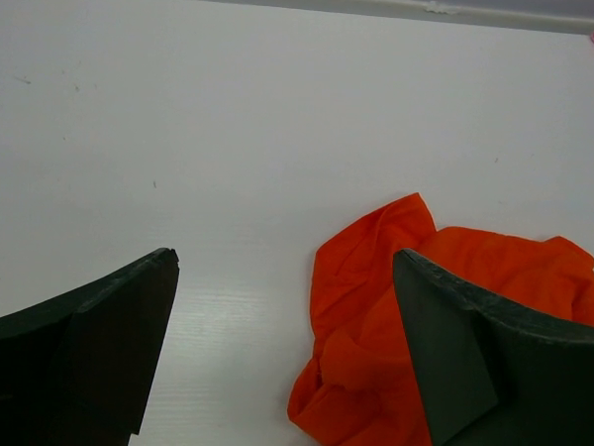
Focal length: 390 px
The orange cloth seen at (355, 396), relative to the gripper: left side or right side?
=> right
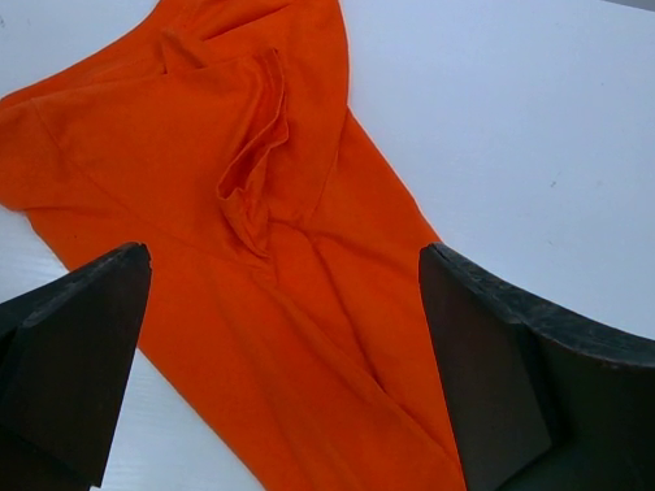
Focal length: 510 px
The orange cloth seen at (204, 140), relative to the gripper: left side or right side?
=> left
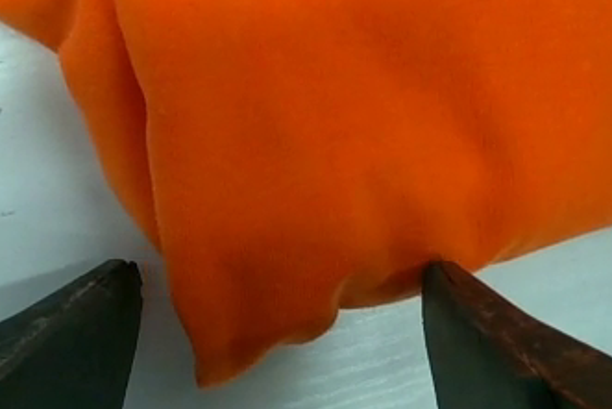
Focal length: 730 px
The orange cloth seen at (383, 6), relative to the gripper: left side or right side?
=> right
